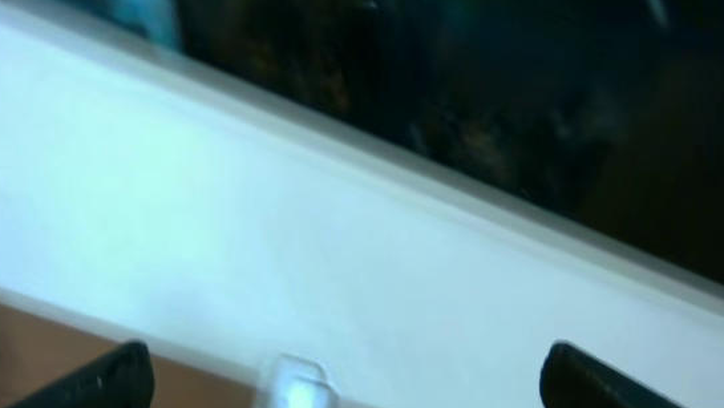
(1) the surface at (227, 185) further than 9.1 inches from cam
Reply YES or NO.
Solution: YES.
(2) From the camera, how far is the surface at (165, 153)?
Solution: Approx. 18.4 inches.
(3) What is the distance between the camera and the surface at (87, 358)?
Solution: Approx. 20.3 inches.
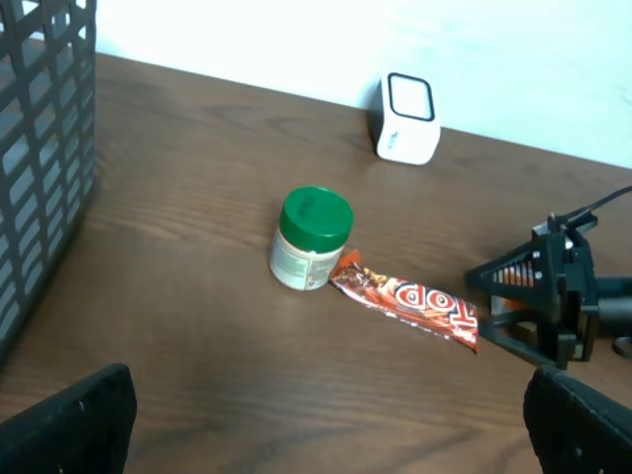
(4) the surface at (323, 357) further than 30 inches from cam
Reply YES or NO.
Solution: NO.
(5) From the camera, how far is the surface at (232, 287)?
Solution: Approx. 16.1 inches.
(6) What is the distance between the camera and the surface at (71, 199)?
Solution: Approx. 13.7 inches.
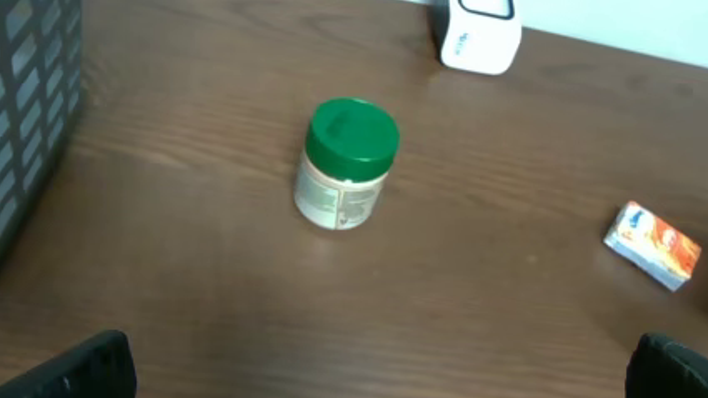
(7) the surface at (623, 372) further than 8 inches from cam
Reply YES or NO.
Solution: YES.
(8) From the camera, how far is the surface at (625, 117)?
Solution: Approx. 25.0 inches.
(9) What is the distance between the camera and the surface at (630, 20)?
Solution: Approx. 27.9 inches.
